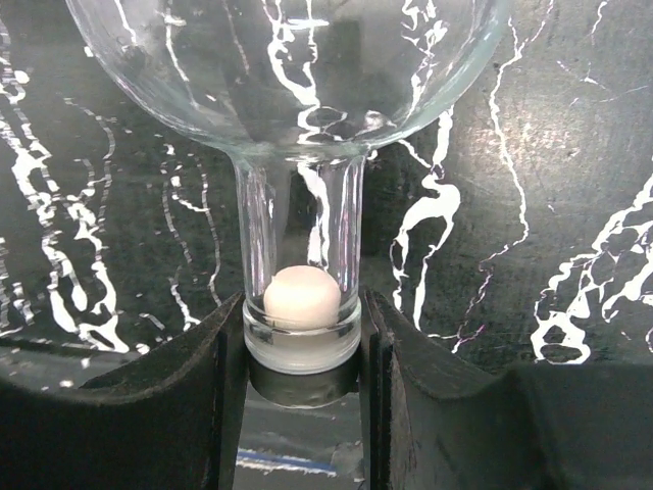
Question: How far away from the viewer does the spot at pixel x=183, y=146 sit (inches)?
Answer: 7.2 in.

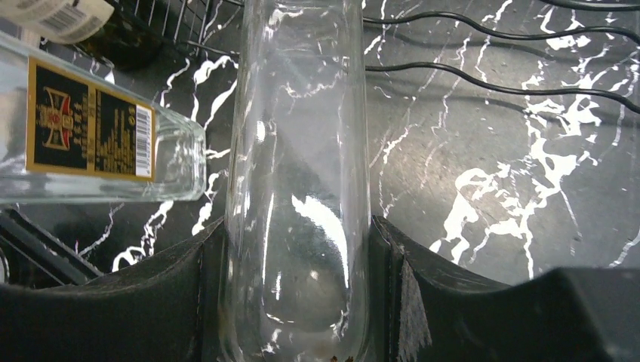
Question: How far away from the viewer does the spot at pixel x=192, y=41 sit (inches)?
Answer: 10.3 in.

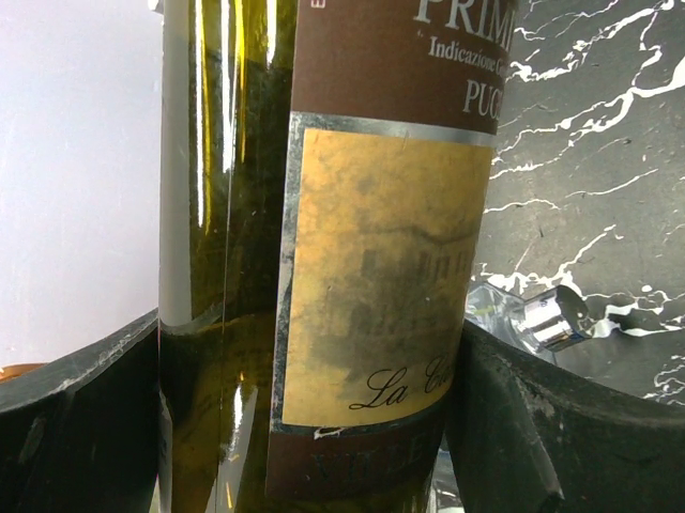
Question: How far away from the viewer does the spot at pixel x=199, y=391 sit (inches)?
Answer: 3.5 in.

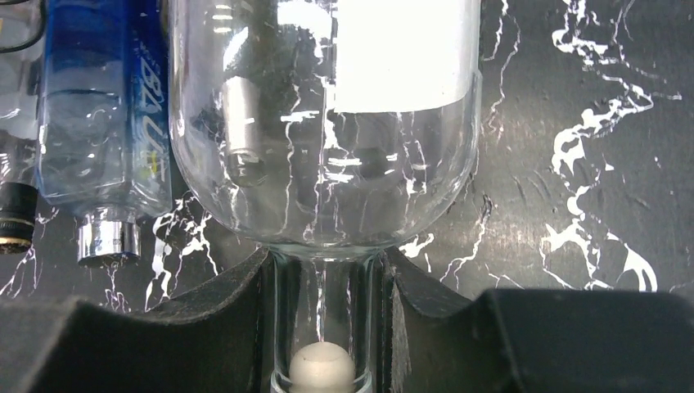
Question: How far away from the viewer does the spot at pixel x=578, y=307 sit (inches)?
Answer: 1.3 in.

